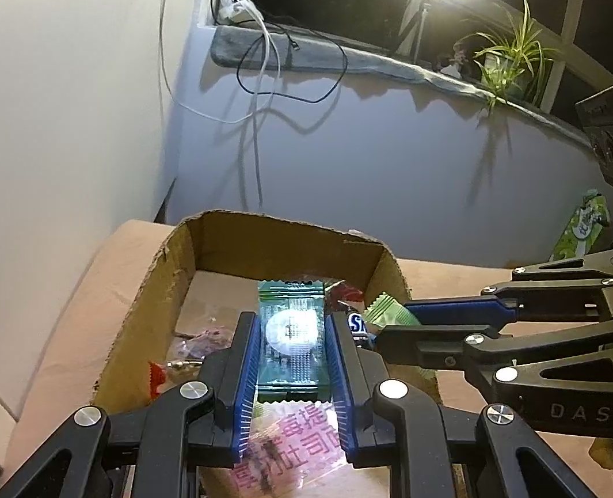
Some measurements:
Could you check which is nearer to the camera, the spot at pixel (x=467, y=261) or the spot at pixel (x=426, y=18)? Answer: The spot at pixel (x=426, y=18).
The spot at pixel (x=479, y=200) and the spot at pixel (x=204, y=33): distance? Answer: 75.2 cm.
Judging from the image, how far is the spot at pixel (x=541, y=44) from the spot at pixel (x=467, y=261)? Answer: 129.4 cm.
How far apart are the spot at pixel (x=461, y=356) and the spot at pixel (x=528, y=356) in real space, point to point? Answer: 2.7 cm.
Tell me which of the spot at pixel (x=204, y=33) and the spot at pixel (x=461, y=356) is more distant from the lens. Answer: The spot at pixel (x=204, y=33).
What is the distance between the camera and the spot at pixel (x=541, y=44)? Answer: 125.1 cm.
Tell which is farther away: the spot at pixel (x=528, y=356) or the spot at pixel (x=479, y=200). Answer: The spot at pixel (x=479, y=200).
